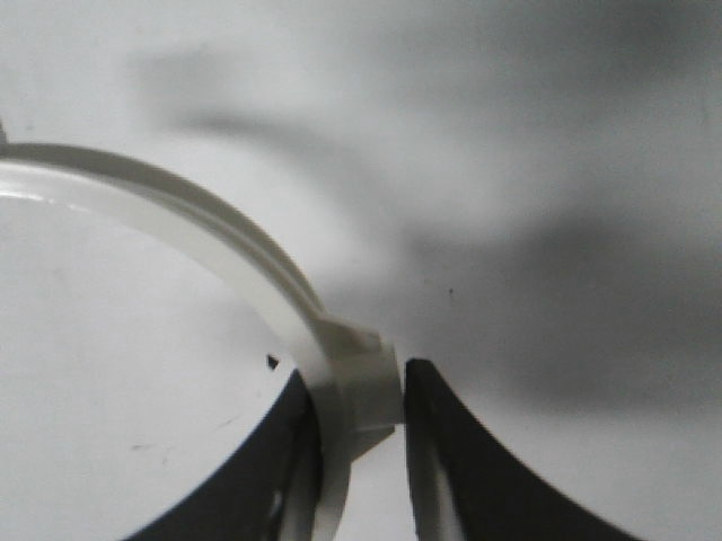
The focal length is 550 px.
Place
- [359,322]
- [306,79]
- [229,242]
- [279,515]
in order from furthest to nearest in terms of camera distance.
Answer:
1. [359,322]
2. [306,79]
3. [229,242]
4. [279,515]

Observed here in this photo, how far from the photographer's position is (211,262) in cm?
9.0

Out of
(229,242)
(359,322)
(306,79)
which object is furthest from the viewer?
(359,322)

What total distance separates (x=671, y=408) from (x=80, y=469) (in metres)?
0.194

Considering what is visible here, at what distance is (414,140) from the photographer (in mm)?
151

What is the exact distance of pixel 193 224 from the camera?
0.088 meters

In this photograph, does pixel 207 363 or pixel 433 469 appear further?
pixel 207 363

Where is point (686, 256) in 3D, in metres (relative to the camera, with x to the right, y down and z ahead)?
(0.093, 0.000, 0.158)

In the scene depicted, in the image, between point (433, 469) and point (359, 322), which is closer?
point (433, 469)

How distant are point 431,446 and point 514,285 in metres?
0.091

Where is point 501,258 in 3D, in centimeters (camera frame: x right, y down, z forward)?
(4.2, 0.0, 16.1)

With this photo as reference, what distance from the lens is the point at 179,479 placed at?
0.625 ft

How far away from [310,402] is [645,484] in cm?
14.2

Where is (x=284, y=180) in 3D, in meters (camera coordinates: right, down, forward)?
(-0.020, -0.022, 0.156)

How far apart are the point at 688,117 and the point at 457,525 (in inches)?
5.15

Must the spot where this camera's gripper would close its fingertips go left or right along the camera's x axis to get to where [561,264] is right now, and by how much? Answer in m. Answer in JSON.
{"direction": "right", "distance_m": 0.056}

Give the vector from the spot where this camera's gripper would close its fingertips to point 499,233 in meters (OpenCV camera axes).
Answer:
(0.037, -0.039, 0.042)

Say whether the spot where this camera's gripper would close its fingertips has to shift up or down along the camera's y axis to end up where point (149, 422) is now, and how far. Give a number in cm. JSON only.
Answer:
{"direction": "down", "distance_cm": 2.2}

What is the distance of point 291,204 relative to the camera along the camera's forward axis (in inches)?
6.22

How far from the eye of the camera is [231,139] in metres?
0.153

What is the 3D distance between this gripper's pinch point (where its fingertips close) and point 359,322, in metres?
0.053

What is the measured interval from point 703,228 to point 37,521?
237 millimetres

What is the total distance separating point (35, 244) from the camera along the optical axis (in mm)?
167

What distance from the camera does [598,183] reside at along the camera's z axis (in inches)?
6.03

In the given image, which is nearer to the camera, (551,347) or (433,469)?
(433,469)

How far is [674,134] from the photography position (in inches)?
5.84

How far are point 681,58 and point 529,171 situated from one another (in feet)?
0.150
